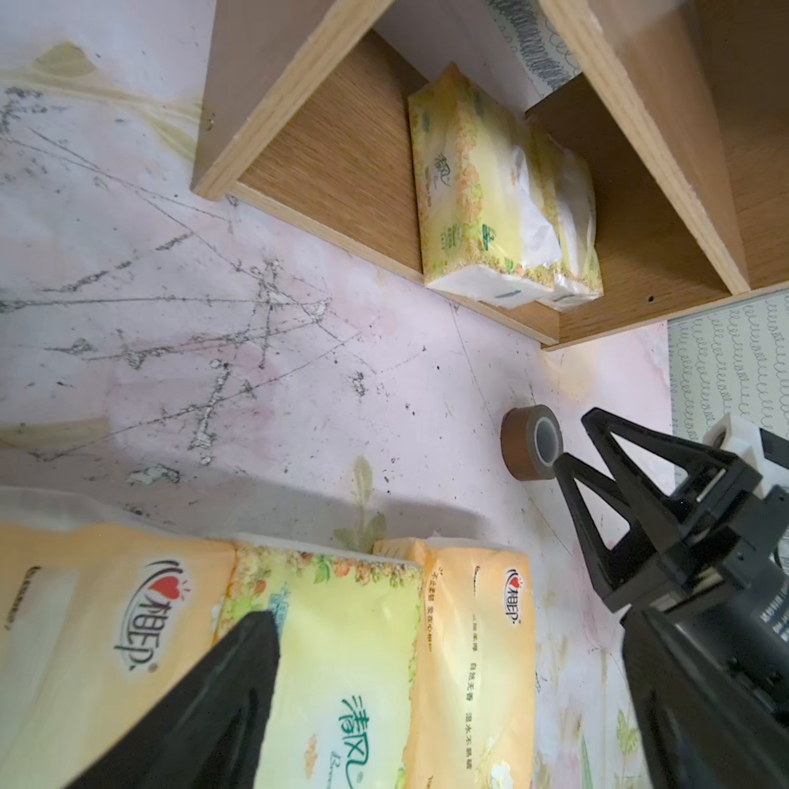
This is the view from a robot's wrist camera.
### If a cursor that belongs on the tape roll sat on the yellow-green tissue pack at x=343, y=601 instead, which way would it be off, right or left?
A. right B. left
B

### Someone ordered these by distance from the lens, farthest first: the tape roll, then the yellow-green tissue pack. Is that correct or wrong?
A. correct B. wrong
A

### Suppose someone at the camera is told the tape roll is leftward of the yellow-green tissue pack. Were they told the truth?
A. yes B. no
B

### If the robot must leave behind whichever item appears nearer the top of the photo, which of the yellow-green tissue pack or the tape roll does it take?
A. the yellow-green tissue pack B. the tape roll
A

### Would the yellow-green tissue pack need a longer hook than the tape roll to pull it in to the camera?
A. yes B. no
B

